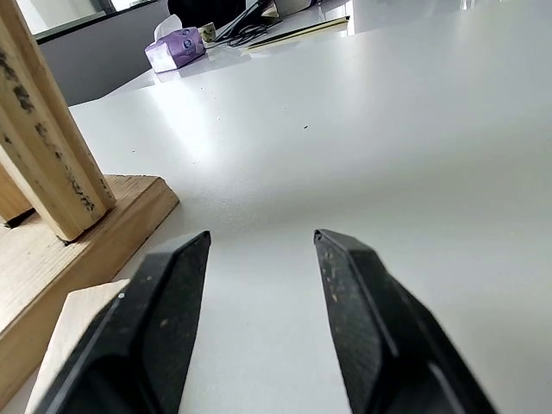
Input: Check whether the distance from the camera to the point at (398, 108) is below 9 centimeters. Return a boolean.
Output: false
Input: Is the point at (286, 65) nearer to the camera than the point at (302, 382), or the other way round?
Output: the point at (302, 382)
Input: Report the depth value at the point at (45, 299). Give it in cm. A rough figure will do.
Output: ~13 centimeters
Input: Taking depth into account, what's the distance between the point at (45, 299) and the point at (286, 65), in cm? A rough figure will do.
Output: ~38 centimeters
Input: what is distance of the point at (157, 54) to the camera
Give it in cm. A rough figure will do.
Output: ~64 centimeters
Input: Looking at this photo, what's the depth of the point at (520, 41), in cm? A rough figure will do.
Output: ~21 centimeters
Input: I'd like the distance from the camera to the point at (350, 90). Give it in cm. A rough figure will do.
Output: ~24 centimeters
Input: How far do you reckon the point at (157, 54) is from the point at (302, 382), in cm? A rough figure will do.
Output: ~78 centimeters
